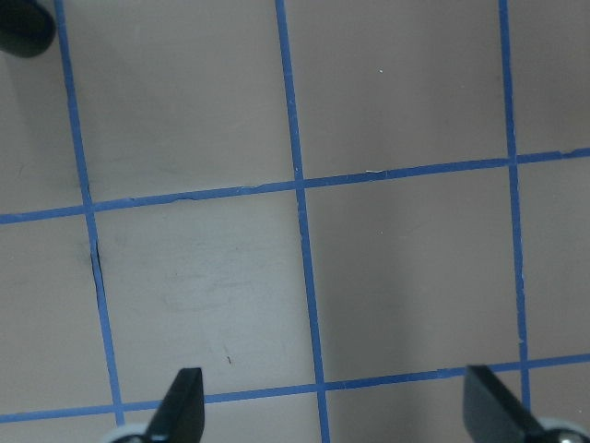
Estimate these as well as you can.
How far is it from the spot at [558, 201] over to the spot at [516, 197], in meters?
0.048 m
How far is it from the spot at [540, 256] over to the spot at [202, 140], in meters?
0.406 m
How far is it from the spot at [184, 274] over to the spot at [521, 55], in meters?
0.449 m
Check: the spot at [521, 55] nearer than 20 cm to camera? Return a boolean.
false
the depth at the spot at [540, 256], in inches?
19.2 in
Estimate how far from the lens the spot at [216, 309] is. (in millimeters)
493 mm
